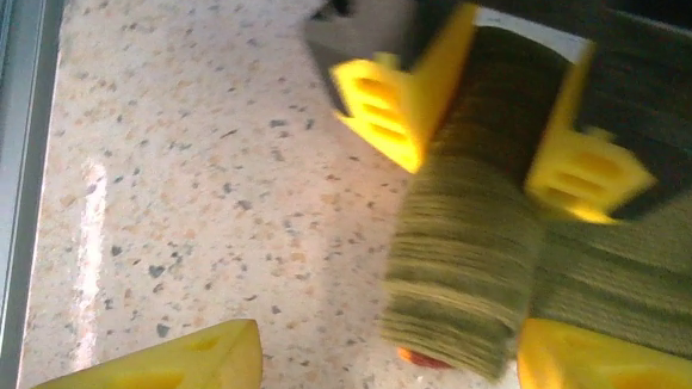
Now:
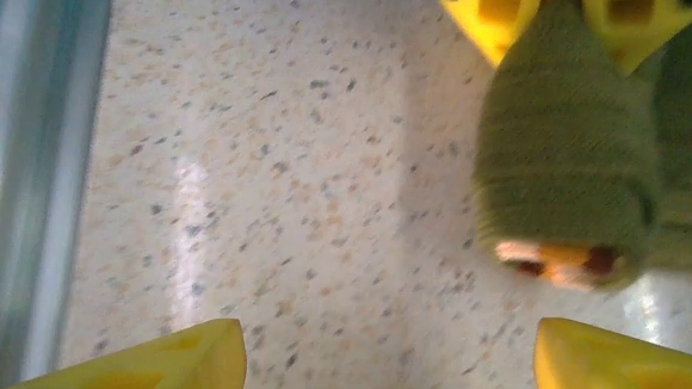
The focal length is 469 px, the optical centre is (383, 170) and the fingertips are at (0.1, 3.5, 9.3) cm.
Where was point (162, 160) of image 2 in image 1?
[121, 200]
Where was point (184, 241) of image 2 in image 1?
[148, 282]
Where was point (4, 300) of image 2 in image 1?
out of view
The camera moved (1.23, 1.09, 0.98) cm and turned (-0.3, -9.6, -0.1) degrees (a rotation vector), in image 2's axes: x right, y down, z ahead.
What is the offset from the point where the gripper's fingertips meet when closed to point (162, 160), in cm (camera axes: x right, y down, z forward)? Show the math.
Match in image 1: (121, 200)
Lens distortion: small
Without the rotation = (121, 200) rotated by (0.3, 9.6, 0.1) degrees = (216, 195)
Shift in x = 216 - 162 = 54 px
Pixels from centre = 216 - 383 = -167 px
Depth = (focal length * move right - pixels from centre * move ahead) / shift = (469 * 1.23 - (-167) * 0.98) / 54 = (576.87 - (-163.66)) / 54 = 740.53 / 54 = 13.7 cm
Right of the camera = (x - centre x) * depth / focal length = (162 - 383) * 13.7 / 469 = -6.5 cm
Down from the camera = (y - centre y) * depth / focal length = (160 - 170) * 13.7 / 469 = -0.3 cm
Offset = (right, down, depth) - fingertips = (-6.5, -0.3, 13.7) - (0.1, 3.5, 9.3) = (-6.6, -3.8, 4.4) cm
Between the fingers? no
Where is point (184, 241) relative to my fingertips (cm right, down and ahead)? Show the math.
Match in image 1: (148, 282)
Lens distortion: small
Without the rotation = (148, 282) rotated by (0.3, 9.6, 0.1) degrees = (240, 272)
Shift in x = 240 - 184 = 56 px
Pixels from centre = 240 - 383 = -143 px
Depth = (focal length * move right - pixels from centre * move ahead) / shift = (469 * 1.23 - (-143) * 0.98) / 56 = (576.87 - (-140.14)) / 56 = 717.01 / 56 = 12.8 cm
Right of the camera = (x - centre x) * depth / focal length = (184 - 383) * 12.8 / 469 = -5.4 cm
Down from the camera = (y - centre y) * depth / focal length = (241 - 170) * 12.8 / 469 = 1.9 cm
Offset = (right, down, depth) - fingertips = (-5.4, 1.9, 12.8) - (0.1, 3.5, 9.3) = (-5.5, -1.6, 3.5) cm
Between the fingers? no
